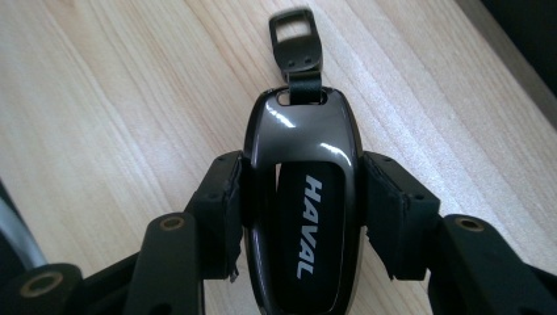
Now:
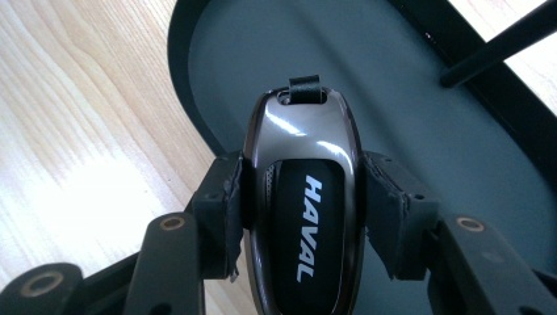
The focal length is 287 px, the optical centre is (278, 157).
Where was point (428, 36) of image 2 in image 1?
out of view
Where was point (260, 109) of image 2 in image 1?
on the gripper
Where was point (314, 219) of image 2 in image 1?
moved
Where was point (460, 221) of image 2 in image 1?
on the gripper
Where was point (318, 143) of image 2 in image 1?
moved
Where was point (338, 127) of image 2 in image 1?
moved
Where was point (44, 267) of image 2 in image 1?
on the gripper
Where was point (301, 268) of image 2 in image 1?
moved
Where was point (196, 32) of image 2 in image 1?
out of view
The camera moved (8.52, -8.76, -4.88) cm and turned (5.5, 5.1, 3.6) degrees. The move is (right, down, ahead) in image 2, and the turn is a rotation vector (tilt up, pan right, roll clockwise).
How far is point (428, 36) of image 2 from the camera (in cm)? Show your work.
Match in image 1: out of view, so can't triangulate
Depth by eye ≈ 18.1 cm
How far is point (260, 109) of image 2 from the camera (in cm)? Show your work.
Match in image 1: it moves with the camera, so can't triangulate
Depth by eye ≈ 8.9 cm
